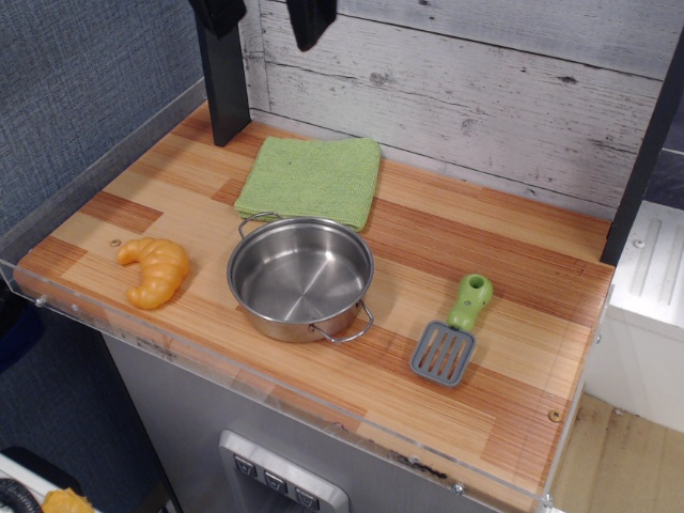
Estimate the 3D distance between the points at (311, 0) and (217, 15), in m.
0.070
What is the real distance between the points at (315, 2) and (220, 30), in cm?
6.2
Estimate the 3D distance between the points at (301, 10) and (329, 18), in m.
0.029
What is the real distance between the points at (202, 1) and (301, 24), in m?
0.060
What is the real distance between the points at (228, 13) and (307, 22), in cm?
6.5
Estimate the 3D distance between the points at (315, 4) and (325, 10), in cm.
0.9
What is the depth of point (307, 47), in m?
0.322
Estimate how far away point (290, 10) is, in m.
0.305
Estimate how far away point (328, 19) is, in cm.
32.8
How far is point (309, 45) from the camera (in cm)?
32.0
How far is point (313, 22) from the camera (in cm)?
30.8
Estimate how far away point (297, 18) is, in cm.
30.7
